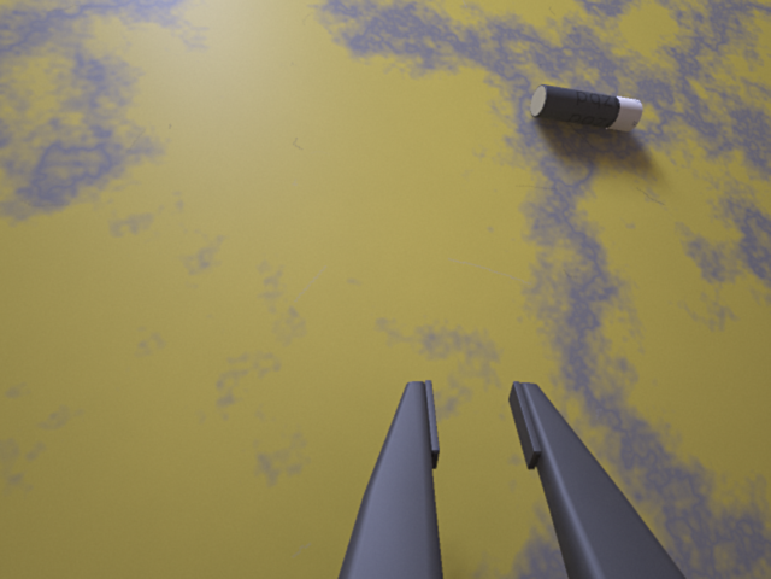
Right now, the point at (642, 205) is 139 mm from the gripper tips.
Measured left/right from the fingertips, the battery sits 68 mm to the right.
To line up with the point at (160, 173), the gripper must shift left.
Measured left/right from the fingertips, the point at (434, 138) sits 3 mm to the left.
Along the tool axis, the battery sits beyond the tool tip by 127 mm.
